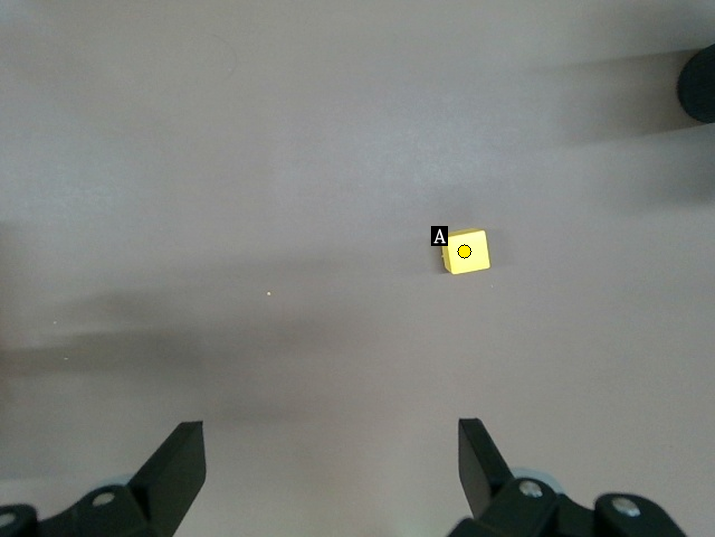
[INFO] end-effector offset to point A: right 14.6 centimeters; up 3.9 centimeters; forward 39.1 centimeters
